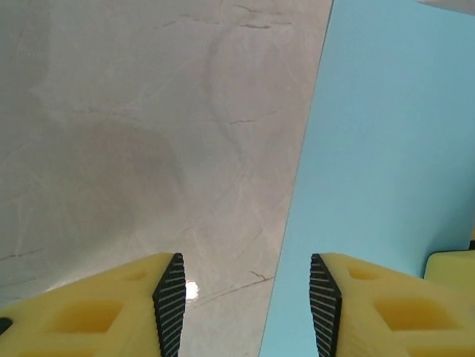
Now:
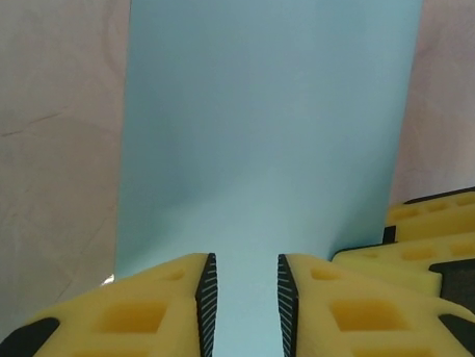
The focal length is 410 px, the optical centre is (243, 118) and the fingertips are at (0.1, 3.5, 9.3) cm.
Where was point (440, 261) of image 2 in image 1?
out of view
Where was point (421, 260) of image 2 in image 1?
out of view
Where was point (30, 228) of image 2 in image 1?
[248, 186]
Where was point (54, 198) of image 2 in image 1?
[264, 169]
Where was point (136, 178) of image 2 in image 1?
[308, 166]
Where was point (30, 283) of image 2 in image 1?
[242, 225]
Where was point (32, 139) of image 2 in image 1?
[260, 127]
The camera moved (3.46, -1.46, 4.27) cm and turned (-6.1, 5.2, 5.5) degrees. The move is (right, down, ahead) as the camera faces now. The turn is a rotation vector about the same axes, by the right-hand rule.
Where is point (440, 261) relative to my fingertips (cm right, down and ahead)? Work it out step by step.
In image 1: out of view, so can't triangulate
Estimated depth: about 11.3 cm
Right of the camera = (x - centre x) * depth / focal length = (440 - 243) * 11.3 / 410 = 5.4 cm
Down from the camera = (y - centre y) * depth / focal length = (261 - 118) * 11.3 / 410 = 3.9 cm
From the fingertips = (right, down, depth) - fingertips = (5.4, 3.9, 11.3) - (0.1, 3.5, 9.3) = (5.3, 0.4, 2.0) cm
Between the fingers? no
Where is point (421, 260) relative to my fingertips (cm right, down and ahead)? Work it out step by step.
In image 1: out of view, so can't triangulate
Estimated depth: about 11.6 cm
Right of the camera = (x - centre x) * depth / focal length = (421 - 243) * 11.6 / 410 = 5.0 cm
Down from the camera = (y - centre y) * depth / focal length = (260 - 118) * 11.6 / 410 = 4.0 cm
From the fingertips = (right, down, depth) - fingertips = (5.0, 4.0, 11.6) - (0.1, 3.5, 9.3) = (4.9, 0.5, 2.3) cm
Between the fingers? no
